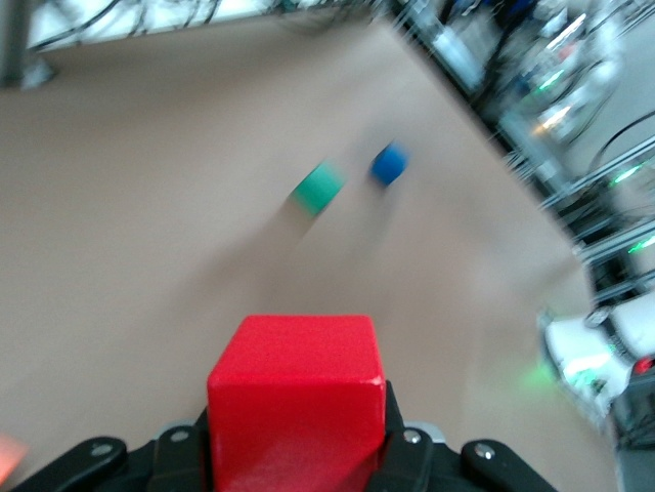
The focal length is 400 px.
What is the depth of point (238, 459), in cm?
11.2
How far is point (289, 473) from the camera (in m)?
0.113
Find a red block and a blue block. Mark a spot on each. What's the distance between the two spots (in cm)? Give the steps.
Red block: at (297, 381), depth ≈ 11.0 cm
Blue block: at (390, 163), depth ≈ 75.2 cm
Gap across the image ≈ 23.6 cm
Depth gap = 75.2 - 11.0 = 64.2 cm
Total distance = √(gap across the image² + depth gap²) = √(23.6² + 64.2²) = 68.4 cm
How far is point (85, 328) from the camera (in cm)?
35.1
